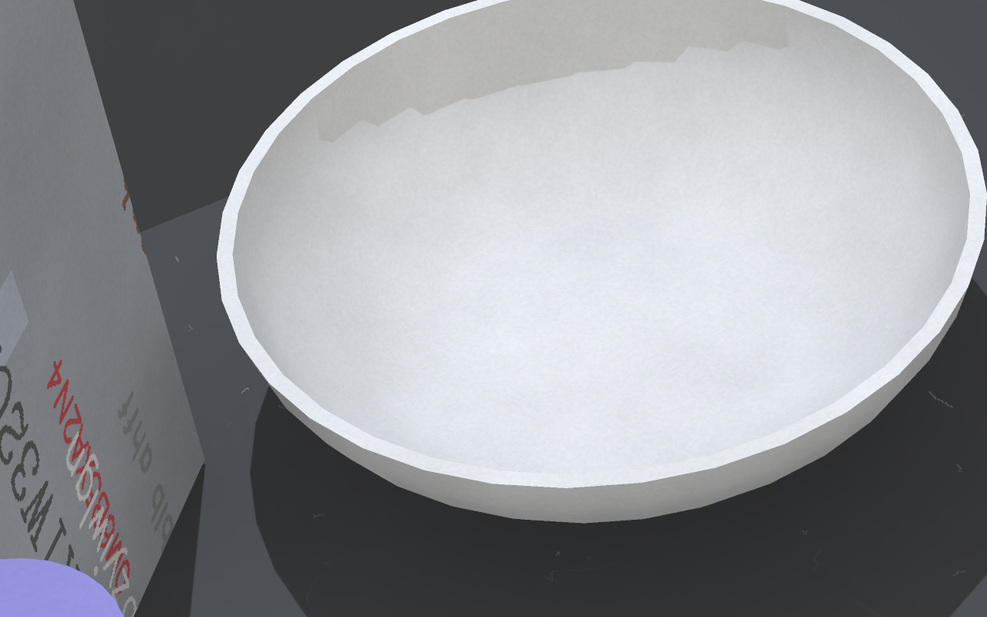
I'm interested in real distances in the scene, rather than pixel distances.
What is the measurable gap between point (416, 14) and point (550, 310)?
1.533ft

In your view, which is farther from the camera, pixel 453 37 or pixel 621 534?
pixel 453 37

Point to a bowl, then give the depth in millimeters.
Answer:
[603,250], 496 millimeters

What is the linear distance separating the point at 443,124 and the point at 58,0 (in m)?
0.13

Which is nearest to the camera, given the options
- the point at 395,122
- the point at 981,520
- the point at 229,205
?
the point at 981,520

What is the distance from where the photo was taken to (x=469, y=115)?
50.8 centimetres

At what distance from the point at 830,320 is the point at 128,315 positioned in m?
0.13

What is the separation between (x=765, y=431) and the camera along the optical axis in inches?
17.81

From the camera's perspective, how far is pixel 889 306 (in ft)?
1.51

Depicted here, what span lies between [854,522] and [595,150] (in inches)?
4.21

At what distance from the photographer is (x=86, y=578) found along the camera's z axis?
0.26 metres

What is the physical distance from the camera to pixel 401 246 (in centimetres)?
49.5

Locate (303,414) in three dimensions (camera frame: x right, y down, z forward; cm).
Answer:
(-3.3, 1.8, 42.6)

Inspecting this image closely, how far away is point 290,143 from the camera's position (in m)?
0.48

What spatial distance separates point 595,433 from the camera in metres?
0.46

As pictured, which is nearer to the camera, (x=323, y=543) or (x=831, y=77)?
(x=323, y=543)

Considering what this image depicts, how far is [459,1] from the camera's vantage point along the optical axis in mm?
943

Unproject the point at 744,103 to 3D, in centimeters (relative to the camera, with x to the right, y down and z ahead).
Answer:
(5.1, -4.1, 50.2)
